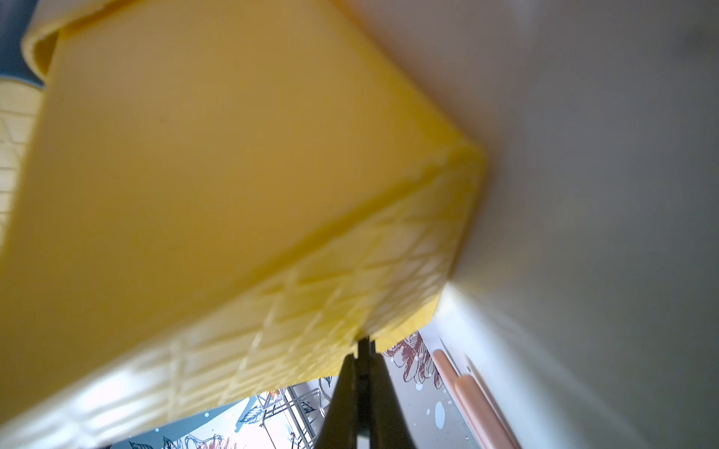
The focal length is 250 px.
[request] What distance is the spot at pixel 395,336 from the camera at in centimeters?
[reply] 13.7 centimetres.
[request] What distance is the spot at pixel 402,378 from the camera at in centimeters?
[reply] 64.8 centimetres.
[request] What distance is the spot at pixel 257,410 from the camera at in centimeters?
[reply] 65.0 centimetres.
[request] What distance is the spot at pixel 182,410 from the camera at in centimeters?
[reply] 7.6 centimetres.
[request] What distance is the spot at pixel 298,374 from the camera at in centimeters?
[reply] 11.0 centimetres.
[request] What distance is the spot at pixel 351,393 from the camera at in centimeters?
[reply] 7.4 centimetres.
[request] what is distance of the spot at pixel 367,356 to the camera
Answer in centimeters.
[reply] 9.1 centimetres.
